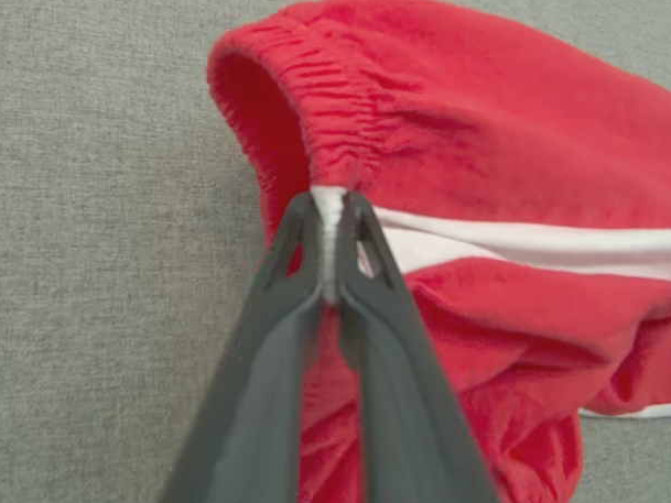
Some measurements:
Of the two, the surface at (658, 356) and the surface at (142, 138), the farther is the surface at (658, 356).
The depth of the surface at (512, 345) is 5.4 in.
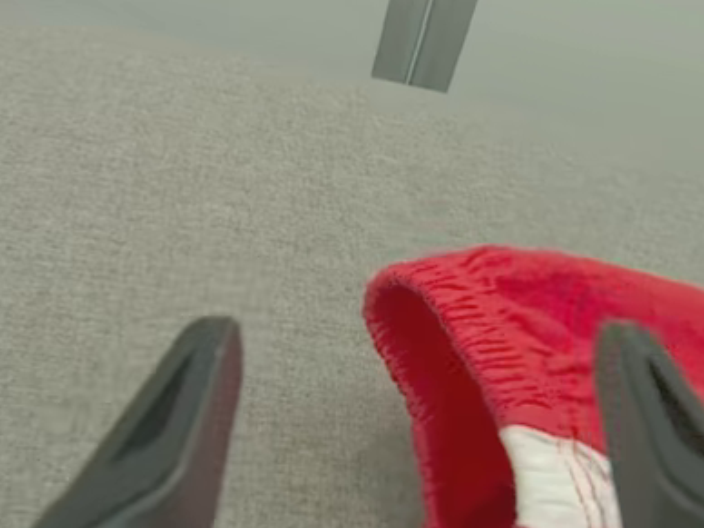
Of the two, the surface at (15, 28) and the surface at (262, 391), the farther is the surface at (15, 28).
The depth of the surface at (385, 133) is 15.7 in.
